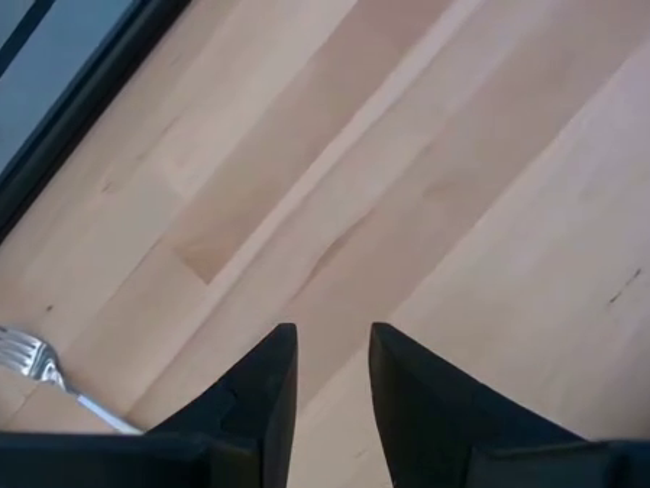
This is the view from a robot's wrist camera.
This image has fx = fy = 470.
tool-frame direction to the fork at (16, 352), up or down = down
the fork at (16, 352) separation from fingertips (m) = 0.297
